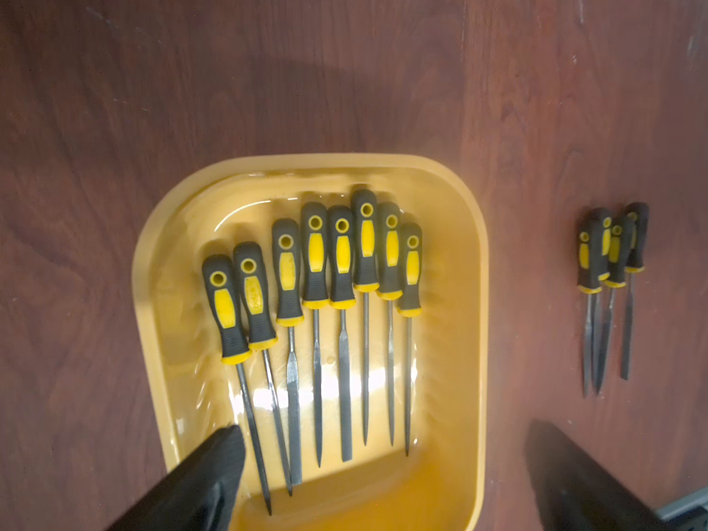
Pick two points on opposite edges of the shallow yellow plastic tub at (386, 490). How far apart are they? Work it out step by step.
Physical size ≈ 16.9 cm
Edges: (141, 342), (487, 341)
Size in pixels = √((487 − 141)² + (342 − 341)²) = 346 px
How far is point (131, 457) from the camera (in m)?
0.197
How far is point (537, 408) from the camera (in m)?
0.310
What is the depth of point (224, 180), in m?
0.135
